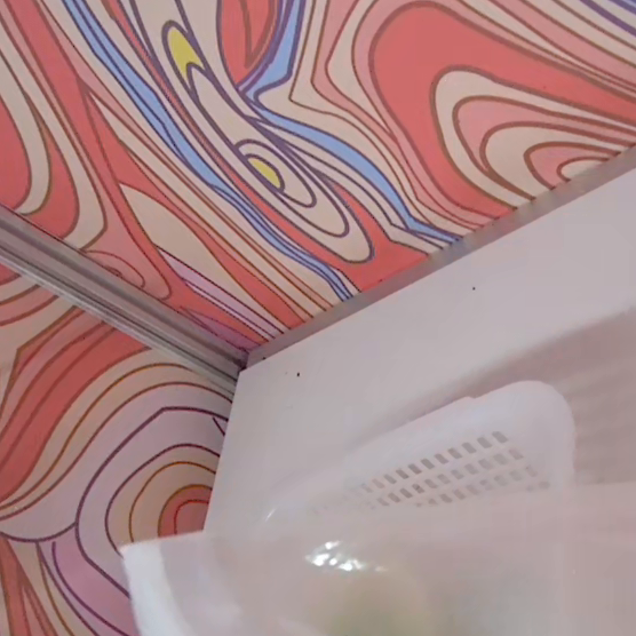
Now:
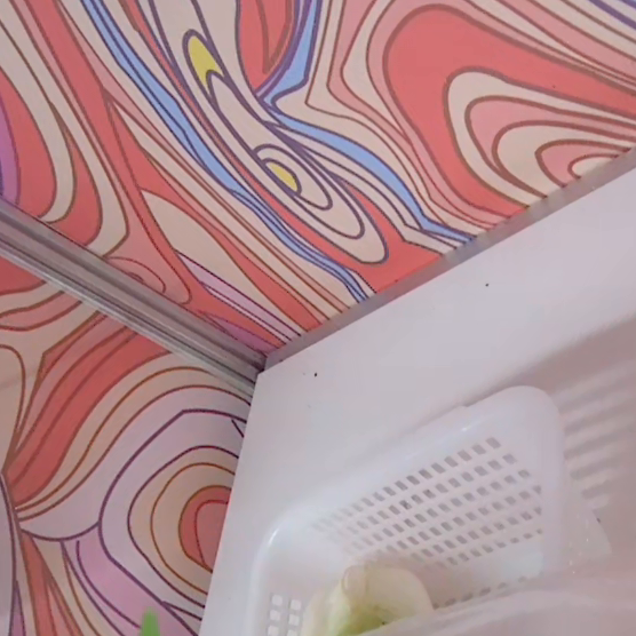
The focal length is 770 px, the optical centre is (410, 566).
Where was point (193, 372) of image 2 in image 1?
[173, 369]
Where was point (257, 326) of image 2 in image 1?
[239, 323]
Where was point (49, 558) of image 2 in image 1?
[24, 560]
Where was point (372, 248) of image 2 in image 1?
[357, 247]
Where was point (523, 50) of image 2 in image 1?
[512, 50]
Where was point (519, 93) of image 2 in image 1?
[508, 93]
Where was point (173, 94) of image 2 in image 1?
[152, 86]
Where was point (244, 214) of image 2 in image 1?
[225, 210]
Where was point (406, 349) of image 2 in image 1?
[391, 351]
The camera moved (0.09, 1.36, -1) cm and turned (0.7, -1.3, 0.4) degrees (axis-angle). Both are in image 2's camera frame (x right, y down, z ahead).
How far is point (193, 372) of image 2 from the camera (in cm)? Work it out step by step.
Match in image 1: (173, 369)
Lens distortion: small, but non-square pixels can throw off triangulation
Depth ≈ 89.8 cm
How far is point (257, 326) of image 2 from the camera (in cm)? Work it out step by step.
Match in image 1: (239, 323)
Lens distortion: small, but non-square pixels can throw off triangulation
Depth ≈ 88.0 cm
